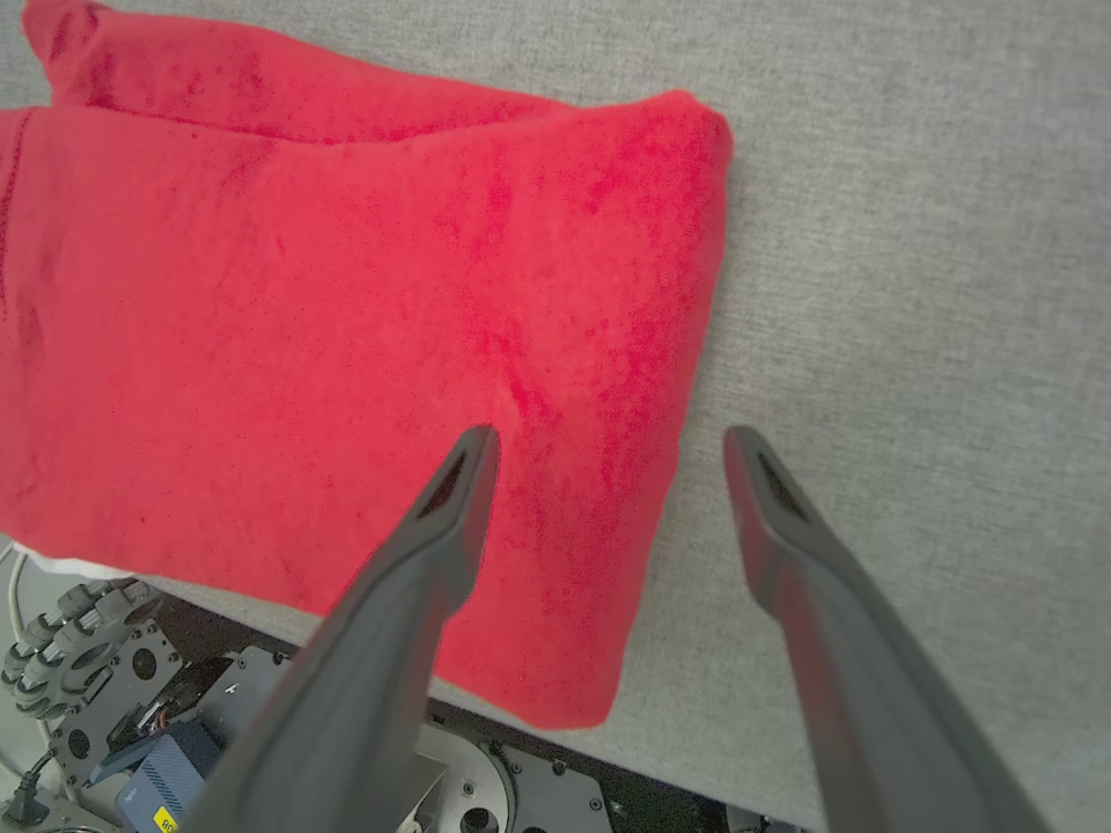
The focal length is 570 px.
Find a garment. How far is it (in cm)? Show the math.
Location: (317, 258)
Endpoints: (256, 596), (373, 66)
Span in the image = √((373 − 256)² + (596 − 66)²) = 543 px
True span ≈ 15.7 cm
Distance from the camera = focal length × true span / span in the image = 570 × 15.7 / 543 = 16.5 cm
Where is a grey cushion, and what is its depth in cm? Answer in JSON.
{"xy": [1027, 337], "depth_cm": 13.8}
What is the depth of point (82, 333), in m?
0.164
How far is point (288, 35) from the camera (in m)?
0.178
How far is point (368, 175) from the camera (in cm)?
15.1
